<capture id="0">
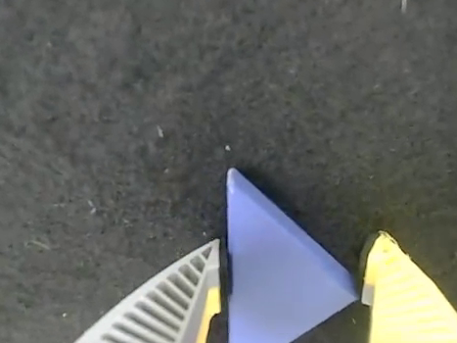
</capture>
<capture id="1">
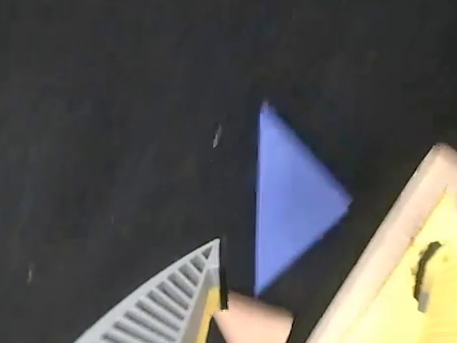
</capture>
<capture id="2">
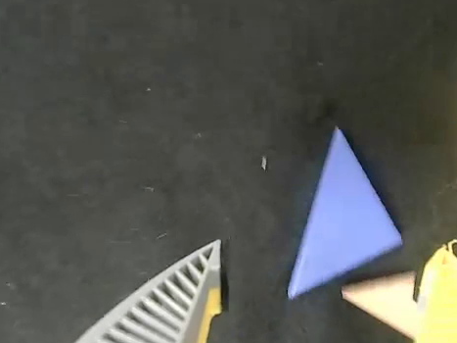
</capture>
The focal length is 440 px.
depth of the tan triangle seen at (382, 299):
6.7 in
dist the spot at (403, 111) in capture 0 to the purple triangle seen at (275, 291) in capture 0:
2.3 in
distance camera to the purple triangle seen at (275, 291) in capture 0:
4.8 in
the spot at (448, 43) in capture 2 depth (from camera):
6.0 in
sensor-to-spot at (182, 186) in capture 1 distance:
6.9 in
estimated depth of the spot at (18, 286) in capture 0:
5.4 in
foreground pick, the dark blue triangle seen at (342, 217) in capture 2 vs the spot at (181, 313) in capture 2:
the spot at (181, 313) in capture 2
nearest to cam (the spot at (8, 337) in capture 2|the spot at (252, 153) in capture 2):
the spot at (252, 153) in capture 2
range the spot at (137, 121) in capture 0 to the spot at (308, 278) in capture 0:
2.4 in
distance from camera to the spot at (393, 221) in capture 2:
6.5 in
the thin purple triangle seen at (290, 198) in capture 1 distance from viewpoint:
6.9 in
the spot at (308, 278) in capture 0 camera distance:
4.7 in
